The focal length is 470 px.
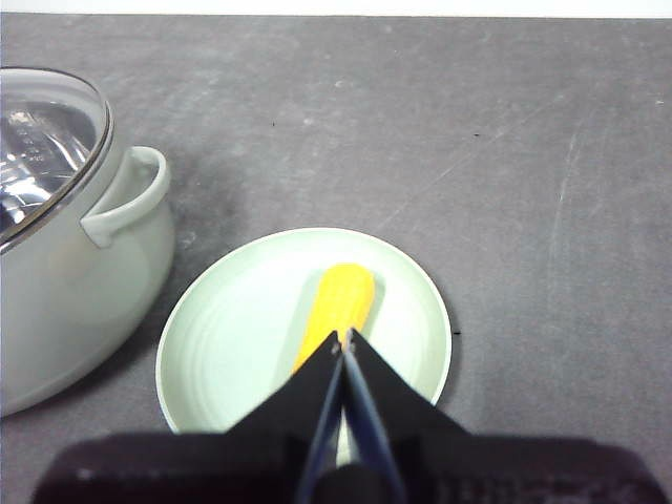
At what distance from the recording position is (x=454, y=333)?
346 mm

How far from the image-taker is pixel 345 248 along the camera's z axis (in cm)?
38.5

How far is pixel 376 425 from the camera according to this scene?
3.26 inches

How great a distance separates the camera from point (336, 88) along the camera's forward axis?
58.6 cm

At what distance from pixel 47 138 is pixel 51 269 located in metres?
0.187

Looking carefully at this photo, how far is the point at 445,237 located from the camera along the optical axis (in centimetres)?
40.7

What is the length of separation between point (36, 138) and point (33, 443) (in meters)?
0.246

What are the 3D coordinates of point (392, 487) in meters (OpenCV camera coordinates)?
(0.007, 0.037, 0.074)

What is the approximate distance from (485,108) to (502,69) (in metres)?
0.089

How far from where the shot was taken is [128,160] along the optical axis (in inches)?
12.50

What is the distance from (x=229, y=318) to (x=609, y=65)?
0.527 metres

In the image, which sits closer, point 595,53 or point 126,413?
point 126,413

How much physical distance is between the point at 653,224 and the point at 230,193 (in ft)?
1.246

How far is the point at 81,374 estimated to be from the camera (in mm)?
318

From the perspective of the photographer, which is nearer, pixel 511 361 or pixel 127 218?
pixel 127 218

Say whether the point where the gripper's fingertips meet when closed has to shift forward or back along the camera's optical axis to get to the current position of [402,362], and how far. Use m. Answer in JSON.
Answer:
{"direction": "forward", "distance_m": 0.196}

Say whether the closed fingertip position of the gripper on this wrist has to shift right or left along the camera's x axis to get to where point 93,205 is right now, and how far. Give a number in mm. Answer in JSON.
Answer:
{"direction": "left", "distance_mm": 150}

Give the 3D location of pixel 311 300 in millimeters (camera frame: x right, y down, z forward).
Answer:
(-26, 39, 369)

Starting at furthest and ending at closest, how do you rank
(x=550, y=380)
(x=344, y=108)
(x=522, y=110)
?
(x=344, y=108) > (x=522, y=110) > (x=550, y=380)

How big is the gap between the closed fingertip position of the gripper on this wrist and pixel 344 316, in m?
0.183

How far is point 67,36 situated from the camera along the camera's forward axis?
761 mm

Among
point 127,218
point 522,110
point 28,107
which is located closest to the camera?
point 127,218

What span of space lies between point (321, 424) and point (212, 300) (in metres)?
0.295

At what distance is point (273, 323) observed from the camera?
358mm

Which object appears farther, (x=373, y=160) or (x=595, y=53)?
(x=595, y=53)

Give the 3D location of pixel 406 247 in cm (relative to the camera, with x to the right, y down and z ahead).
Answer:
(5.3, -0.3, 40.4)

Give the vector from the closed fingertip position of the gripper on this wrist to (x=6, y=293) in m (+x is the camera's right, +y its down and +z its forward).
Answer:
(-0.182, -0.003, 0.122)
